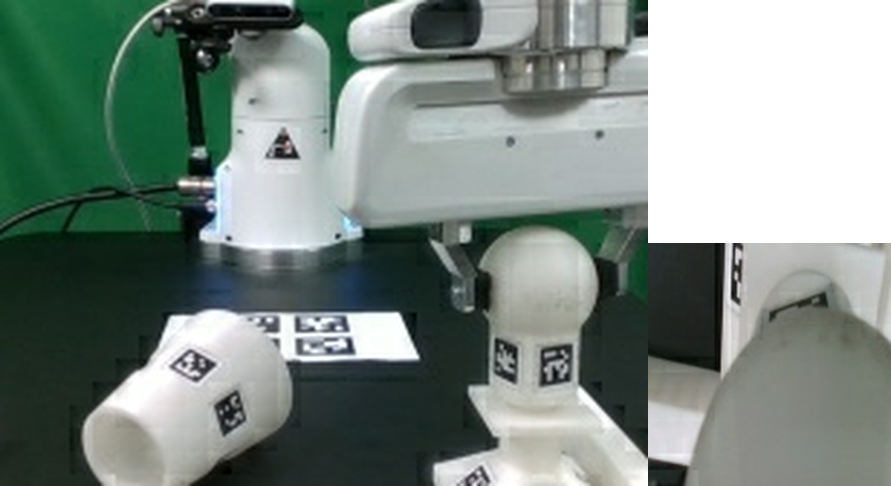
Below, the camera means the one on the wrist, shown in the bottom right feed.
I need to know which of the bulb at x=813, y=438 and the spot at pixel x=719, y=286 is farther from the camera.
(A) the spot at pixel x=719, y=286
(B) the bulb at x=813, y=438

A

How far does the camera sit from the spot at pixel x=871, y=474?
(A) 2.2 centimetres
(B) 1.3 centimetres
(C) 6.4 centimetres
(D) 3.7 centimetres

C

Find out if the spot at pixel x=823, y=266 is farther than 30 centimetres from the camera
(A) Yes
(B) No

B

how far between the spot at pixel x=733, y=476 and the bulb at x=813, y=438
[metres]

0.017 metres

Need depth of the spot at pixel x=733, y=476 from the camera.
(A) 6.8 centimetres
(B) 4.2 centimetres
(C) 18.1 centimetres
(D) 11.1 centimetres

A

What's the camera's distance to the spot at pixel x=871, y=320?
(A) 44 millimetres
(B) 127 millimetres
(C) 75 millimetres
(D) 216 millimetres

B

